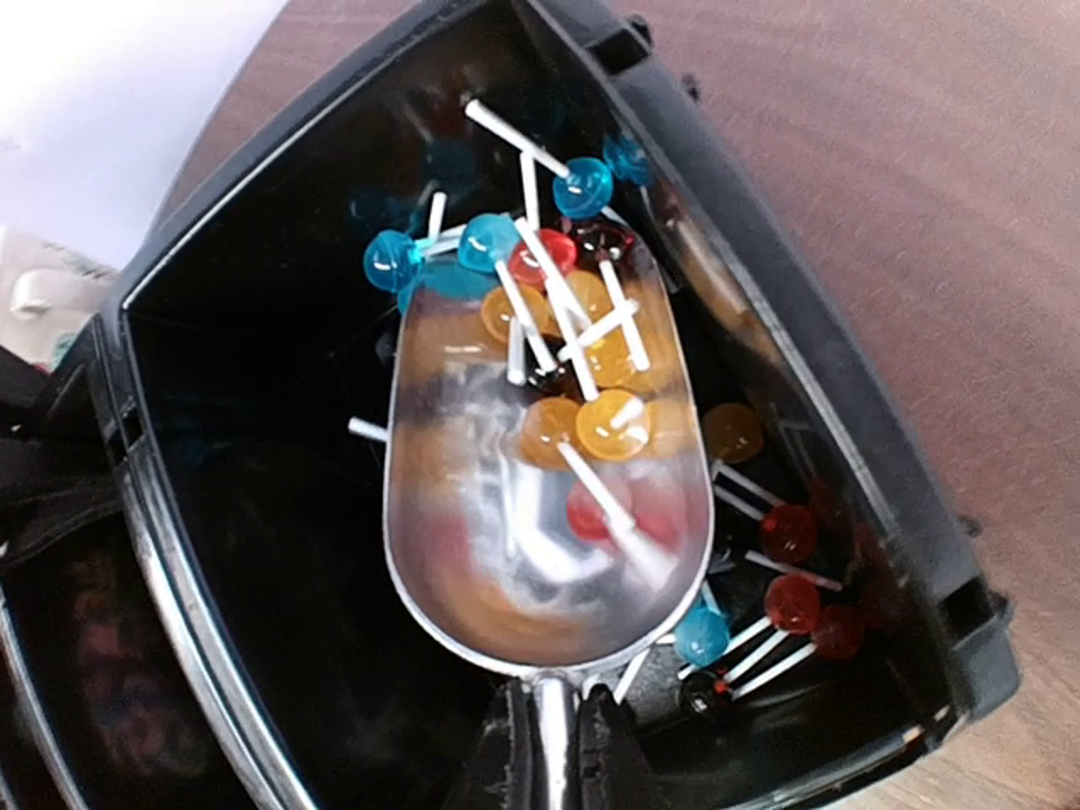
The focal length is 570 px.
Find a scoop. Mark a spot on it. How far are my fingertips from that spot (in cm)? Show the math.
Where the fingertips would meet: at (557, 707), depth: about 9.2 cm
Scoop: at (537, 603), depth: about 10.1 cm
Ahead = object depth - fingertip depth = 10.1 - 9.2 = 0.9 cm
Right of the fingertips: about -0.4 cm
Down from the fingertips: about -1.7 cm
Total distance = sqrt(ahead^2 + right^2 + down^2) = sqrt(0.9^2 + (-0.4)^2 + (-1.7)^2) = 2.0 cm
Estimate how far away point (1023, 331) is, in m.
0.135
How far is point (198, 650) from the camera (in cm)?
9.3
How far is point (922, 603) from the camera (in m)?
0.071
